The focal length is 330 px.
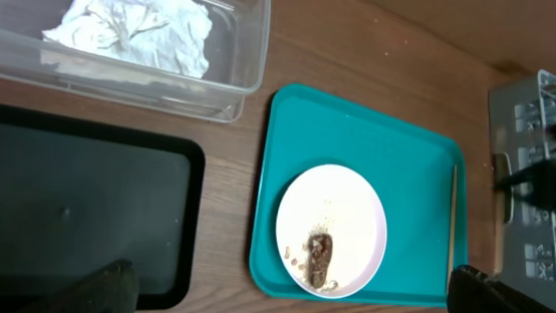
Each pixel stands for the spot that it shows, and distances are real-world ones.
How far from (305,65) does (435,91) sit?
0.298 m

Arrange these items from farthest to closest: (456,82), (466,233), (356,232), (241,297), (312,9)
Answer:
(456,82)
(466,233)
(312,9)
(356,232)
(241,297)

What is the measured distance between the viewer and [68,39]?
0.365 metres

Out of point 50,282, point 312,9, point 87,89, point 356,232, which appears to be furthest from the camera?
point 312,9

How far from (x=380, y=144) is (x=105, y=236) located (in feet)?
1.392

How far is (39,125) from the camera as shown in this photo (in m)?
0.358

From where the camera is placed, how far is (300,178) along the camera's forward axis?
457 mm

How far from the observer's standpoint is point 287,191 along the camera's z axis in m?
0.444

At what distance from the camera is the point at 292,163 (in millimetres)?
475

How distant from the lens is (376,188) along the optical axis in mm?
529

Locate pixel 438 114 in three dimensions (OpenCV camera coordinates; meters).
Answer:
(0.318, -0.083, 0.632)

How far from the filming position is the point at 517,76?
30.30 inches

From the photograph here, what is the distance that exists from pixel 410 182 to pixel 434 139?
0.103m

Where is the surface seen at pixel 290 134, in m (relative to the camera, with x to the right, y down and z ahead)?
(0.019, -0.032, 0.482)

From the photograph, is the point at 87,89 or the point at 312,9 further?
the point at 312,9

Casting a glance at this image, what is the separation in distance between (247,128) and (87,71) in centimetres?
19.7

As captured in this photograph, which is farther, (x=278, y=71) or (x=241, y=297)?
(x=278, y=71)

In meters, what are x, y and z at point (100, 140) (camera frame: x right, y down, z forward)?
(-0.202, -0.018, 0.381)

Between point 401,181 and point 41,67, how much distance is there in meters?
0.525

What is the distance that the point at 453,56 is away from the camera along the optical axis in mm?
691

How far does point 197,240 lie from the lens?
0.402 meters

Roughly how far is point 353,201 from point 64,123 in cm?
38.3

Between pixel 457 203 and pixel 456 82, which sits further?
pixel 456 82
